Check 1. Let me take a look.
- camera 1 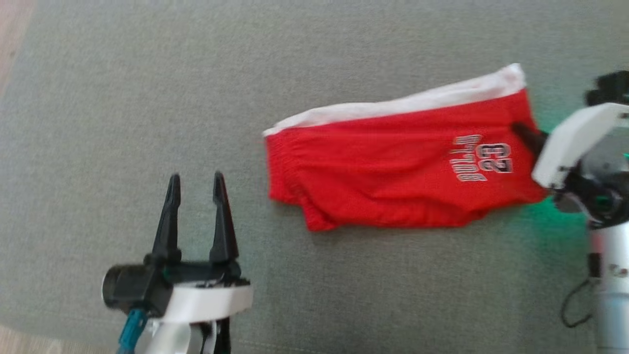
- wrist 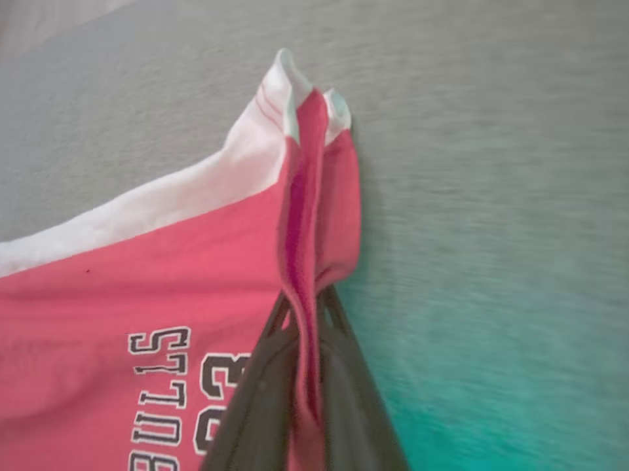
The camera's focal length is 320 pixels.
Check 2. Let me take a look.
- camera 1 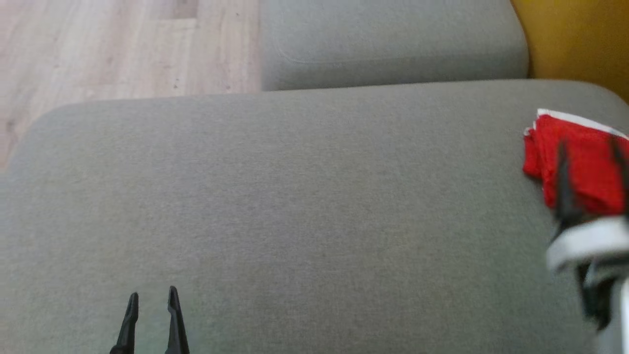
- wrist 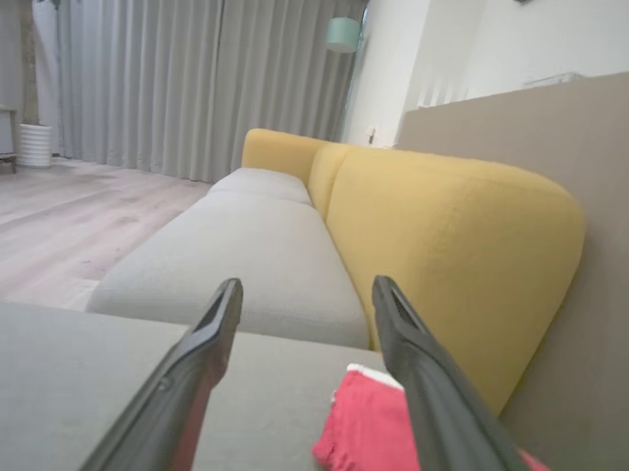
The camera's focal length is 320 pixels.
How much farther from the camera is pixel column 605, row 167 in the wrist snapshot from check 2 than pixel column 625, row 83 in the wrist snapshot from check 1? 19.9 inches
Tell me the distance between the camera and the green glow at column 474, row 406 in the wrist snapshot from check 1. 3.4 inches
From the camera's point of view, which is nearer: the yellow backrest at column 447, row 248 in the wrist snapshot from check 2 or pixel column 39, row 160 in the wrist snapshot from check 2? the yellow backrest at column 447, row 248 in the wrist snapshot from check 2
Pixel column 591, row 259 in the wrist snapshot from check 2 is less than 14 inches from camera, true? nope
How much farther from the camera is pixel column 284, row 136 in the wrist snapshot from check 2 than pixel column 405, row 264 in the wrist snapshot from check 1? 106.5 inches
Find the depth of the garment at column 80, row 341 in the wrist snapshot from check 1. 4.9 inches
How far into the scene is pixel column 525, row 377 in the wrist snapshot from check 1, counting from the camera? 3.3 inches
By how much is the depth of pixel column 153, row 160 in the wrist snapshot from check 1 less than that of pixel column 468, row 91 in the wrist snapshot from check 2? 59.9 inches
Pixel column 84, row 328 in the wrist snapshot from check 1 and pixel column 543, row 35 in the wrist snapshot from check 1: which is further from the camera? pixel column 84, row 328 in the wrist snapshot from check 1
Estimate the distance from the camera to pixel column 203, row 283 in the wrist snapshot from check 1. 4.6 inches
